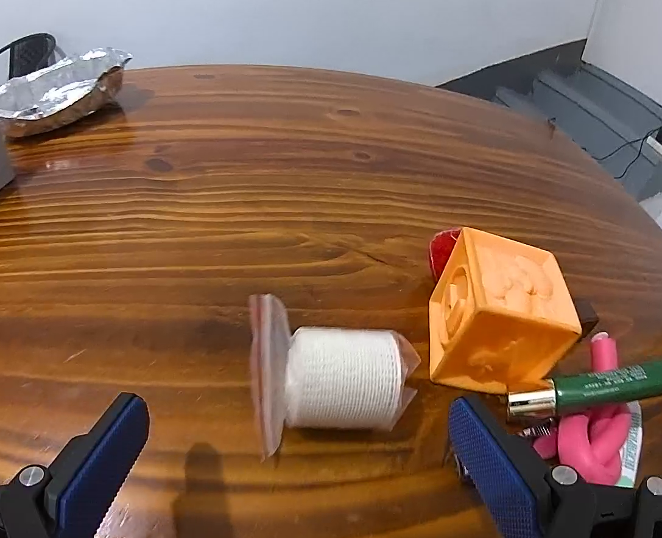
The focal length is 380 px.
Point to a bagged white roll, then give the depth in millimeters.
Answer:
(341, 378), 122 millimeters

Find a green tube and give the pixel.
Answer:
(622, 384)

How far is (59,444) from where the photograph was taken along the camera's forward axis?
0.111 metres

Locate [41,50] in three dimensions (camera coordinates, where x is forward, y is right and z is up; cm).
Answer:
(117.2, -135.5, 109.7)

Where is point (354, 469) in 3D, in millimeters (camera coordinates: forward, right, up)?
(132, 11, -78)

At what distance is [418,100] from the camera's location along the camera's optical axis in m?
0.503

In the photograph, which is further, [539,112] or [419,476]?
[539,112]

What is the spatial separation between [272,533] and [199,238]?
0.540 ft

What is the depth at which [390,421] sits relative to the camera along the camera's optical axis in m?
0.129

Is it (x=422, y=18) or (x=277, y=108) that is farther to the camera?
(x=422, y=18)

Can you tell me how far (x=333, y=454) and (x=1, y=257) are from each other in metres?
0.234

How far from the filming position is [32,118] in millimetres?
268

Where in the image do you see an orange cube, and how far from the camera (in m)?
(500,311), 0.133 m

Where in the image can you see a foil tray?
(61, 92)

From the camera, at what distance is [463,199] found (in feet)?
0.986

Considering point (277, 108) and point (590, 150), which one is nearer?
point (277, 108)

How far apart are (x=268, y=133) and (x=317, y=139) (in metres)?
0.047

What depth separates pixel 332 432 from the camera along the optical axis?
142 millimetres

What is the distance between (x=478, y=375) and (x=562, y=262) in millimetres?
171

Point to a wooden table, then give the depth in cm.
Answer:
(232,178), 26.7 cm

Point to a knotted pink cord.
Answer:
(591, 439)

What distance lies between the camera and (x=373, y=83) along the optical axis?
1.721ft

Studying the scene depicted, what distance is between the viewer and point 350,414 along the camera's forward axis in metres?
0.124
